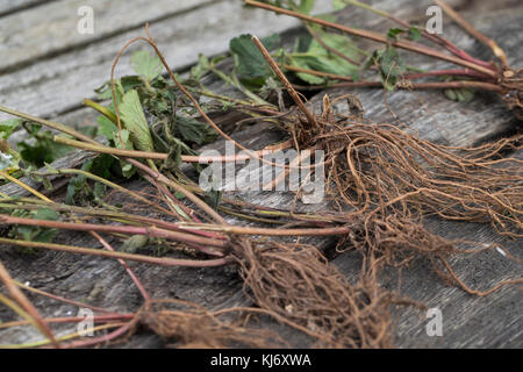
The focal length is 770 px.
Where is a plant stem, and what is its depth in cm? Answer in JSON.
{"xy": [413, 85], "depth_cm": 47.1}
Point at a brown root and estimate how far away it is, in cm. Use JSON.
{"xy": [314, 295], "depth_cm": 34.4}
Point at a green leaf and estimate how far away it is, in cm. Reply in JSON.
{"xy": [326, 58], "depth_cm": 49.1}
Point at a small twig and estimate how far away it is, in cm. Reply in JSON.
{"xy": [285, 81], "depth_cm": 39.7}
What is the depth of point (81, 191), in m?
0.396
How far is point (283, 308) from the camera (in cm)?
35.1
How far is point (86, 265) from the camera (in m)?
0.371
